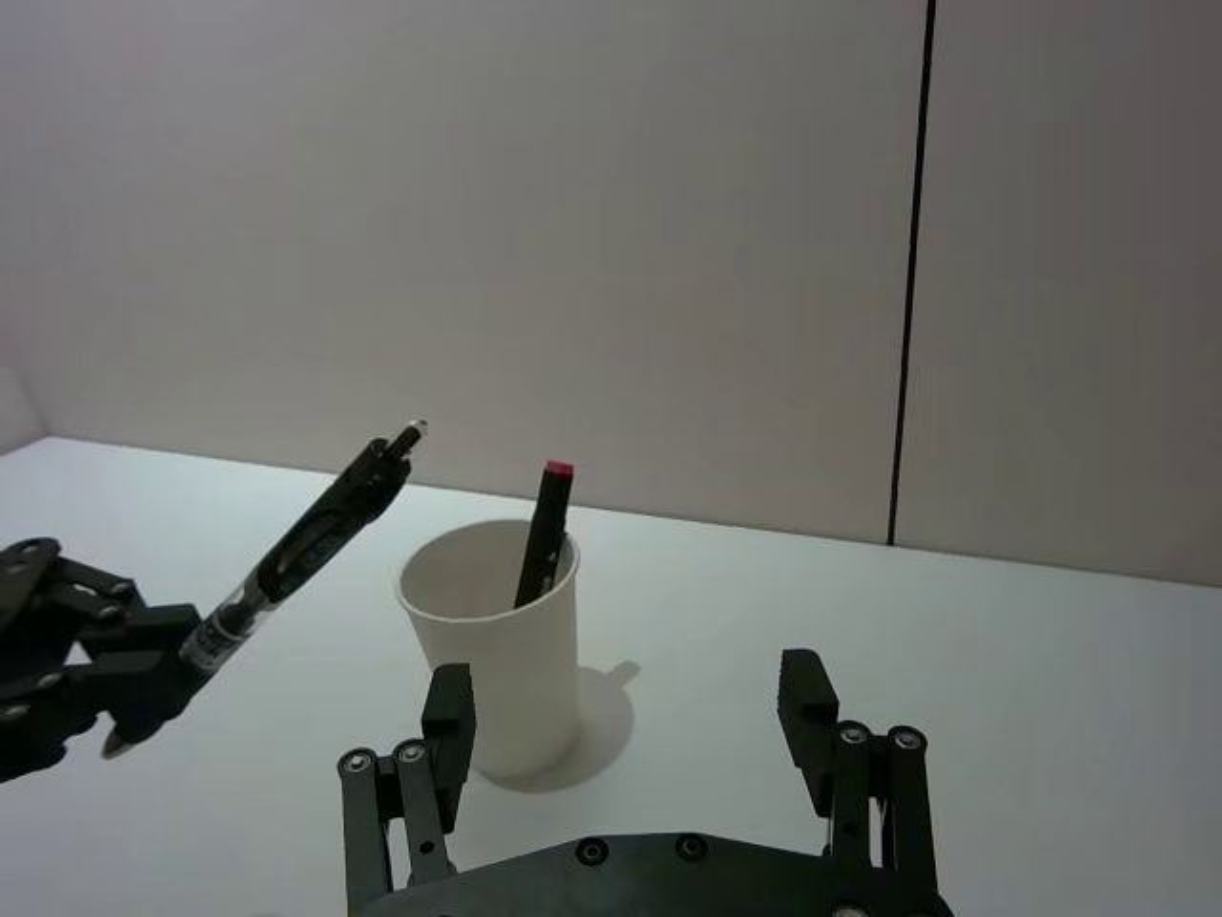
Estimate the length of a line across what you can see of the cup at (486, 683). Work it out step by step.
Actual size ≈ 12.8 cm
Opposite edges: (486, 522), (486, 774)
Size in pixels = 774 − 522 = 252 px
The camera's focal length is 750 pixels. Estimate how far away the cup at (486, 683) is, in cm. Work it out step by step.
Depth = focal length × actual size / size in pixels = 750 × 12.8 / 252 = 38.1 cm
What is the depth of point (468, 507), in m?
0.653
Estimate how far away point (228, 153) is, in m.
0.601
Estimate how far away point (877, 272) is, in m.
0.460
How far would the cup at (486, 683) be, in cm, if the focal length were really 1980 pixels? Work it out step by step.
Depth = focal length × actual size / size in pixels = 1980 × 12.8 / 252 = 100.6 cm
